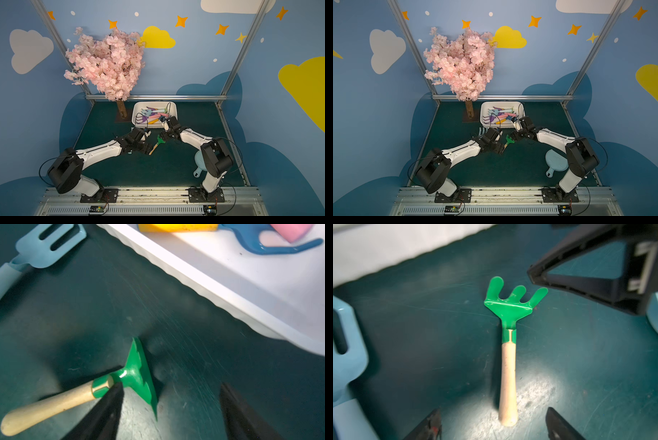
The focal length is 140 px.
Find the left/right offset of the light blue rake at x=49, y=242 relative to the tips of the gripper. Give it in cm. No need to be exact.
17 cm to the left.
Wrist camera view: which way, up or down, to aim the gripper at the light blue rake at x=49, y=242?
Looks like up.
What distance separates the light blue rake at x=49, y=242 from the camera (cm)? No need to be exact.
I'd say 19 cm.
